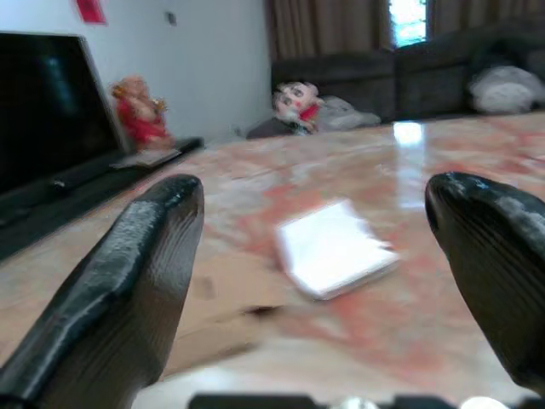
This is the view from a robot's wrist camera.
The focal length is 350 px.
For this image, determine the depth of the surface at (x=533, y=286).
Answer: 0.062 meters
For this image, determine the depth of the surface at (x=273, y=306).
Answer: 0.314 meters
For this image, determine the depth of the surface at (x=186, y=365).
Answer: 0.269 meters
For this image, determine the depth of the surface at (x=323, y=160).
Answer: 0.718 meters
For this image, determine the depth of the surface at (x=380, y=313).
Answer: 0.290 meters
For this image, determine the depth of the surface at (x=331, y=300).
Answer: 0.316 meters
